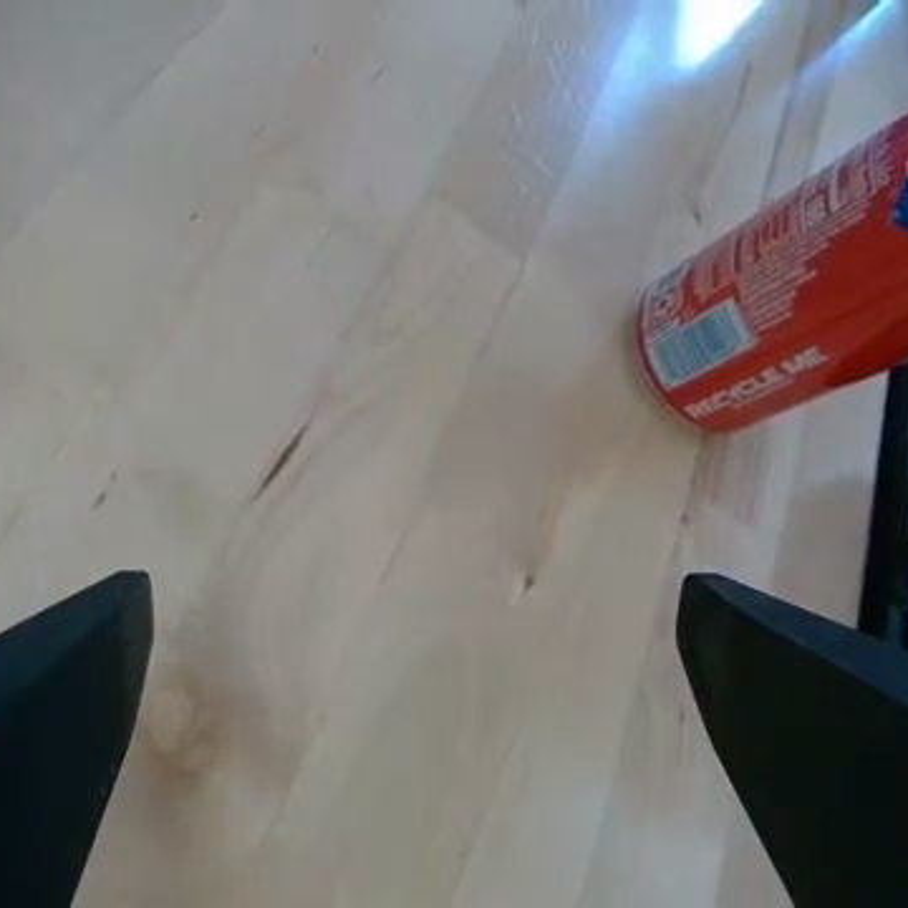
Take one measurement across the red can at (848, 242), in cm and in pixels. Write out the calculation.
Physical size ≈ 6.1 cm
Edges: (815, 175), (906, 358)
Size in the image = √((906 - 815)² + (358 - 175)²) = 204 px
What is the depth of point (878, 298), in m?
0.228
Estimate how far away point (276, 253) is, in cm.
25.9
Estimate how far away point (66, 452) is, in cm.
21.4
